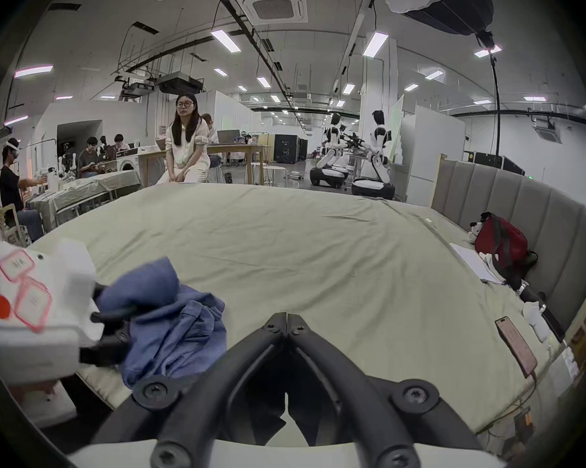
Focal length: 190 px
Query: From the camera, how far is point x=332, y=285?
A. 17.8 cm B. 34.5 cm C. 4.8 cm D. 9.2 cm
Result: B.
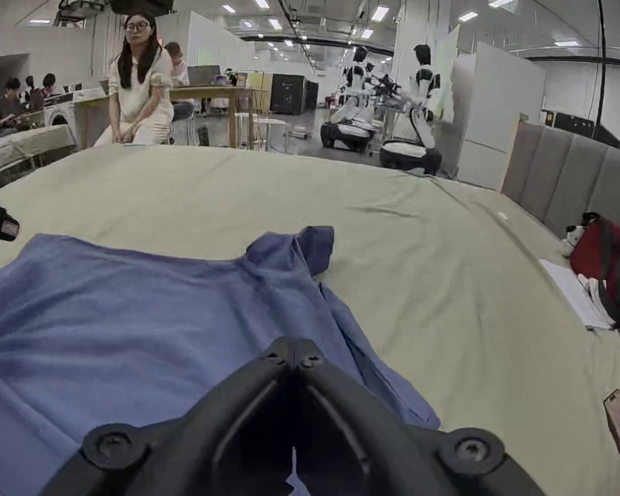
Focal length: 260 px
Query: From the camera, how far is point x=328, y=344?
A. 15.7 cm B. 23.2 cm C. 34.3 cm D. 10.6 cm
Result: B.
